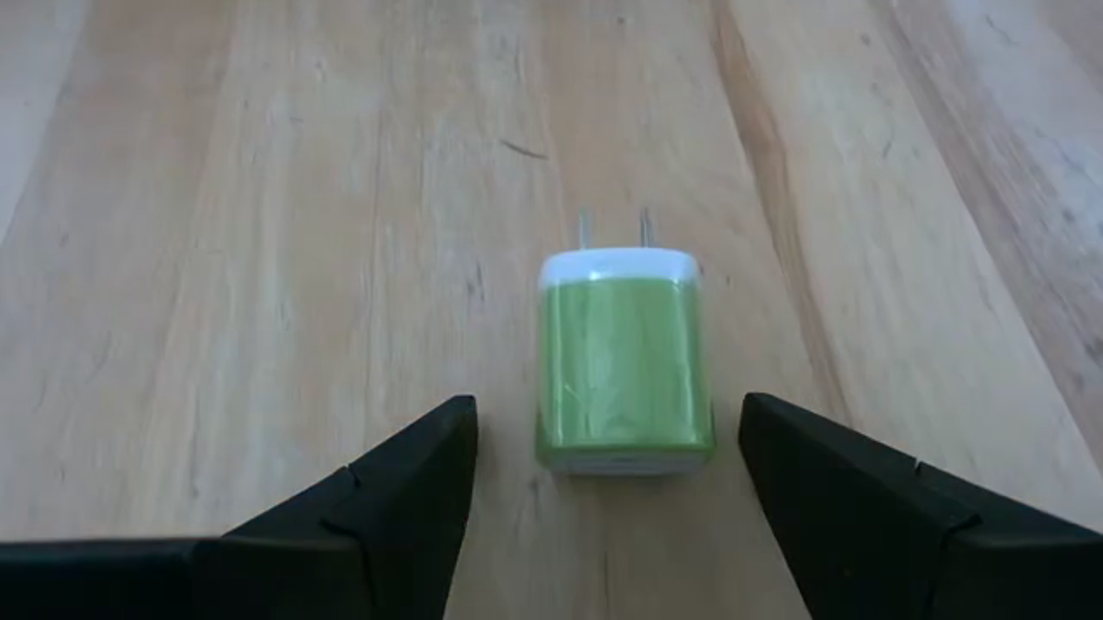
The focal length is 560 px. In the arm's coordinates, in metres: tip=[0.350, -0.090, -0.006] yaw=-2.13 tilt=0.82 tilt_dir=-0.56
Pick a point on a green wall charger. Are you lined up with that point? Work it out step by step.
Green wall charger: at (623, 359)
Where the gripper would land, going straight down: (607, 412)
Gap right in the image ≈ 0.000 m
Gap up in the image ≈ 0.000 m
Image right, in the arm's axes = (cos(yaw), sin(yaw)) = (cos(-2.13), sin(-2.13)) = (-0.531, -0.848)
Image up, in the arm's axes = (-sin(yaw), cos(yaw)) = (0.848, -0.531)
Move = gap right × image right + gap up × image up = 0.000 × (-0.531, -0.848) + 0.000 × (0.848, -0.531) = (0.000, 0.000) m
Target = tip + move = (0.350, -0.090) + (0.000, 0.000) = (0.350, -0.090) m
Distance to move = √(0.000² + 0.000²) = 0.000 m
Lined up (within 0.02 m)? 0.000 < 0.02, so yes
